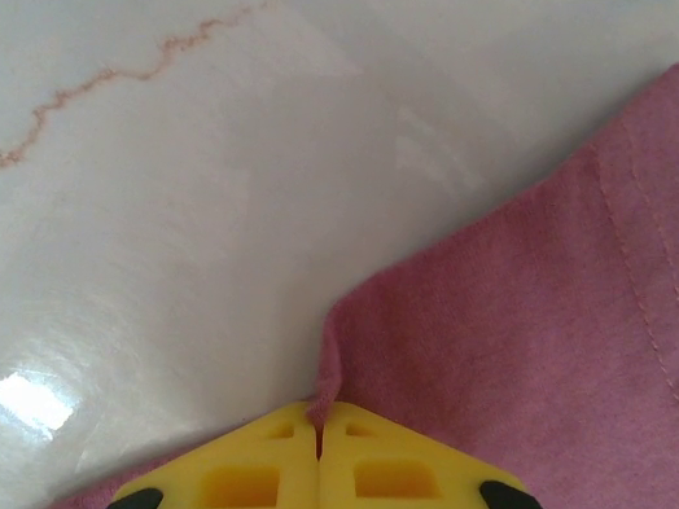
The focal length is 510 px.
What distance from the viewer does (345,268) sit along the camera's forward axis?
89mm

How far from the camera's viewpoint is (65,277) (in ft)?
0.28

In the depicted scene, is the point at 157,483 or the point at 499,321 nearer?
the point at 157,483

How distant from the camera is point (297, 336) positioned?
0.09 metres

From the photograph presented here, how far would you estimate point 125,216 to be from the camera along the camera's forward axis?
0.277 feet

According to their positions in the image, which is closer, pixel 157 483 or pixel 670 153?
pixel 157 483

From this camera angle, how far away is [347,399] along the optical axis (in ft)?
0.30

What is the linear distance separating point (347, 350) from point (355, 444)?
0.02m

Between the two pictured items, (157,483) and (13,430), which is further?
(13,430)

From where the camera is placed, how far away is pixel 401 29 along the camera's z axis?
8.1 cm

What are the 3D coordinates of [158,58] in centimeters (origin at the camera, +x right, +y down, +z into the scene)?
(-2.9, -3.1, 7.9)

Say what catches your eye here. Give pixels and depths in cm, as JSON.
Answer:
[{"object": "white tabletop", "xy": [157, 191], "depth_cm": 8.4}, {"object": "pink cloth", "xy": [520, 333], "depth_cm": 9.2}]

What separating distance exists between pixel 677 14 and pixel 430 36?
0.04 meters

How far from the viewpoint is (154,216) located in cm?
8.5

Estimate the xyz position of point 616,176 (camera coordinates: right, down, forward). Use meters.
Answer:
(0.047, -0.013, 0.089)

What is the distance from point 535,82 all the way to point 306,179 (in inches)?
1.61

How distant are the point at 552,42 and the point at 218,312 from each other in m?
0.07

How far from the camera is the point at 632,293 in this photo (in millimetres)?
93
